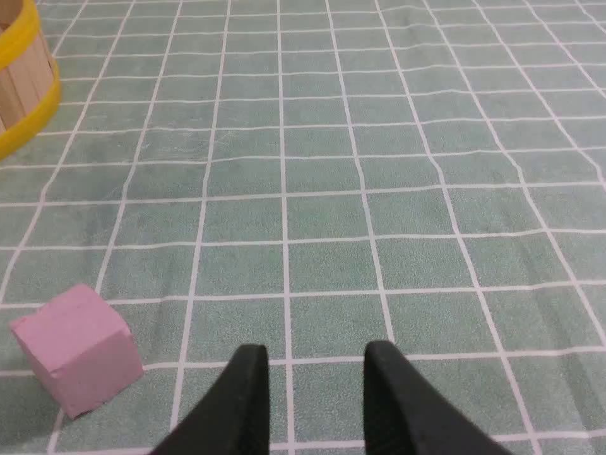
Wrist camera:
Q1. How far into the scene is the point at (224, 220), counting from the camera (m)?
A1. Around 0.295 m.

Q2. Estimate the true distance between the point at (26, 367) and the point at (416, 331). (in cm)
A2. approx 16.1 cm

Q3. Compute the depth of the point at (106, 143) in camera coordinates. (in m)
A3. Depth: 0.347 m.

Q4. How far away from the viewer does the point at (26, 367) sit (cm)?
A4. That's 22.8 cm.

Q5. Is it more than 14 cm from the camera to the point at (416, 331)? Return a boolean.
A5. true

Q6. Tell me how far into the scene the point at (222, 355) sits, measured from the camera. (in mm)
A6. Looks like 233 mm.

